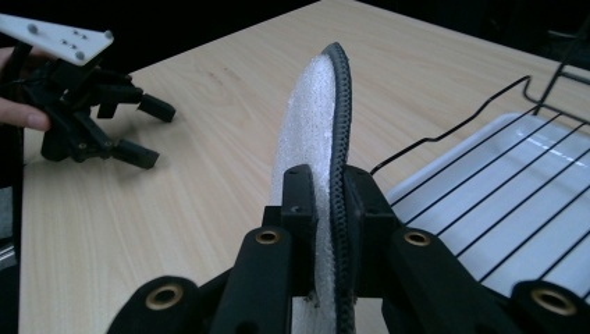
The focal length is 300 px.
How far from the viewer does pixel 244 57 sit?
483 millimetres

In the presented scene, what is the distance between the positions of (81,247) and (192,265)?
11.4 centimetres

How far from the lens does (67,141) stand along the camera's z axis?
28.0 cm

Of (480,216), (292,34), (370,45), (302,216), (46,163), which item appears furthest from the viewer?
(292,34)

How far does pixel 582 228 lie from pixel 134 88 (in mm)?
440

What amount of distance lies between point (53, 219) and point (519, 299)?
375 millimetres

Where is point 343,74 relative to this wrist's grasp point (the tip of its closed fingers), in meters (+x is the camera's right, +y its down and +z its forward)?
(0.010, -0.042, 0.004)

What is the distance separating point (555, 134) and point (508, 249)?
12.5 cm

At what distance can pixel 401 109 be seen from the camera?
1.122 ft

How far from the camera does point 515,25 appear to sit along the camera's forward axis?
114.1cm

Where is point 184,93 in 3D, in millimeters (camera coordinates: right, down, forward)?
(-157, -104, 430)

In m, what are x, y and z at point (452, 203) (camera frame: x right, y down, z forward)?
(0.127, 0.030, 0.242)

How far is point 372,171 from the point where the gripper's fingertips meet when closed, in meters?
0.181

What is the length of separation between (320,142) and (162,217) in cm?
22.4

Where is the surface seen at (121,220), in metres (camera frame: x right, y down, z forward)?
(-0.164, 0.051, 0.286)

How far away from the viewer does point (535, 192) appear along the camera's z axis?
23.7cm

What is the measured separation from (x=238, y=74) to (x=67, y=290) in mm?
329

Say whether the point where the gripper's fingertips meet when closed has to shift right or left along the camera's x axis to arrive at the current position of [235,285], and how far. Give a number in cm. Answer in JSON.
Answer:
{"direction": "left", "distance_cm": 1.9}

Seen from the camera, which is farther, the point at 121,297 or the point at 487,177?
the point at 487,177

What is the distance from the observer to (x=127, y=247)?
0.264m

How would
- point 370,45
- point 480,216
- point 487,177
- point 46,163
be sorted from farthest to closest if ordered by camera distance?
point 370,45 → point 46,163 → point 487,177 → point 480,216

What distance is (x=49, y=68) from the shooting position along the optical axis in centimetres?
27.5

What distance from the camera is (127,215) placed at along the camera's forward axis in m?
0.290

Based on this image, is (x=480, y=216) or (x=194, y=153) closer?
(x=480, y=216)

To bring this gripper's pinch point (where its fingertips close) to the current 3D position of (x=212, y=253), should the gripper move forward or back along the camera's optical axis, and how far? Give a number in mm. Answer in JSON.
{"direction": "forward", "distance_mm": 136}

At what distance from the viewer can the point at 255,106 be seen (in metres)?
0.383

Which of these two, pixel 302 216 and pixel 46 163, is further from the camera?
pixel 46 163
